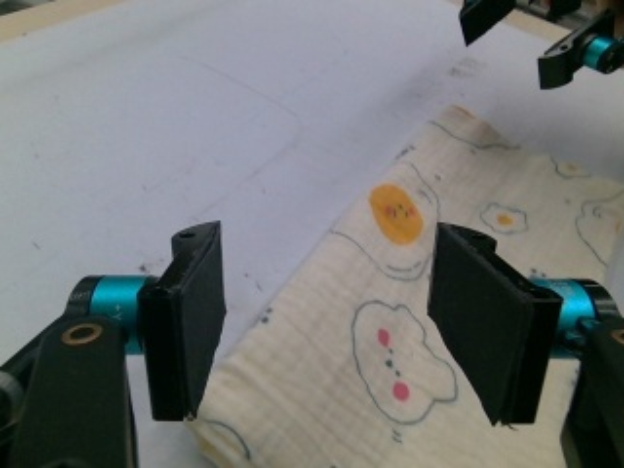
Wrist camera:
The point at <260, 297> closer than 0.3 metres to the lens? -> yes
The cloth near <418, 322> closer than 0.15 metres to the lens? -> no
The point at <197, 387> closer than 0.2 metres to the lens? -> yes
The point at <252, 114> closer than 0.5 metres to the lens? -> yes
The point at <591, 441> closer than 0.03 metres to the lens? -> no
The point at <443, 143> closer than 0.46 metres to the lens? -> yes
